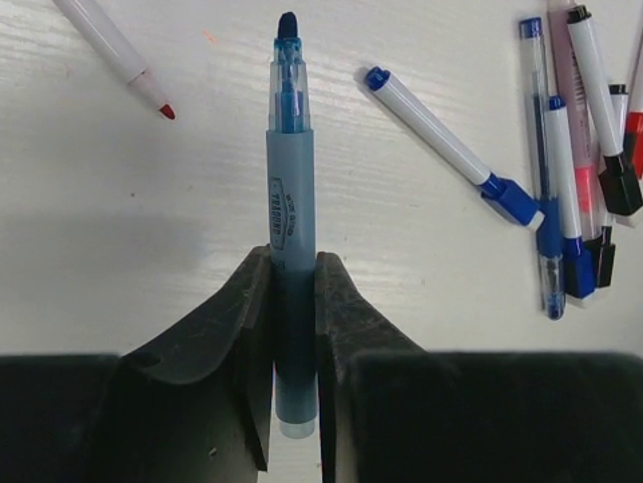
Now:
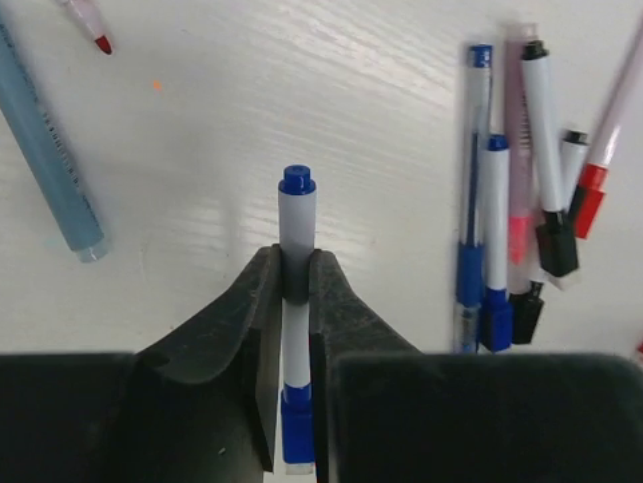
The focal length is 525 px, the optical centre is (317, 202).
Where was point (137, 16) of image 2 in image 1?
[253, 30]
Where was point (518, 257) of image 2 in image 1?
[587, 205]
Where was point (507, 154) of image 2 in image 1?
[565, 112]
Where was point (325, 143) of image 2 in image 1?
[415, 123]
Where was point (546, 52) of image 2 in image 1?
[588, 14]
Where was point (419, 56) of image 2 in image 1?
[480, 36]
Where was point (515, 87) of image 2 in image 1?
[564, 50]
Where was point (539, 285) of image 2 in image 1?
[608, 229]
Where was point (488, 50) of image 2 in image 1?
[537, 21]
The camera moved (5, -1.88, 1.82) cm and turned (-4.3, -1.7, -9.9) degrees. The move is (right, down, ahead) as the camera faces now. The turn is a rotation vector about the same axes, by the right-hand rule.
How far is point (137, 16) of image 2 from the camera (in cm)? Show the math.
Same point in image 1: (253, 30)
Lens distortion: small
Without the rotation = (253, 30) rotated by (4.3, 1.7, 9.9) degrees = (302, -22)
Disparity in x = 302 − 137 = 165 px
Pixels from centre = 302 − 317 = -15 px
Depth = (focal length × move right − pixels from centre × move ahead) ÷ disparity = (525 × 5 − (-15) × 1.82) ÷ 165 = (2625 − (-27.3)) ÷ 165 = 2652.3 ÷ 165 = 16.1 cm
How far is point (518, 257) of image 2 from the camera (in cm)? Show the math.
Same point in image 1: (587, 205)
Lens distortion: small
Without the rotation = (587, 205) rotated by (4.3, 1.7, 9.9) degrees = (605, 214)
Disparity in x = 605 − 518 = 87 px
Pixels from centre = 605 − 317 = 288 px
Depth = (focal length × move right − pixels from centre × move ahead) ÷ disparity = (525 × 5 − 288 × 1.82) ÷ 87 = (2625 − 524.16) ÷ 87 = 2100.84 ÷ 87 = 24.1 cm
